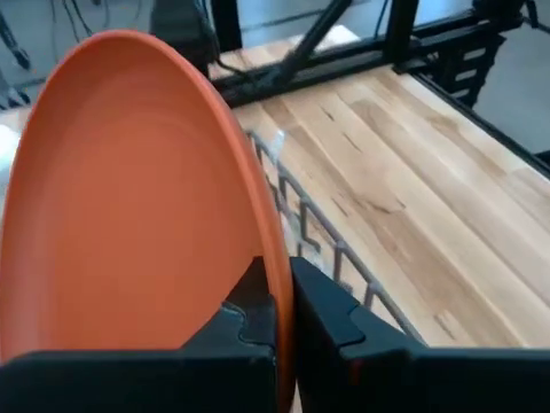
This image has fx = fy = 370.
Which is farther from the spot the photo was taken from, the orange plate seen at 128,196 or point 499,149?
Point 499,149.
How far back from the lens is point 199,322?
About 13.6 cm.
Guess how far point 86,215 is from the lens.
About 17.7 cm.
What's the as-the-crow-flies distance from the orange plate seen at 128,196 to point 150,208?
About 1.5 cm.
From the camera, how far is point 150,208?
About 15.8 cm.
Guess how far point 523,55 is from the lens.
About 226.0 cm.
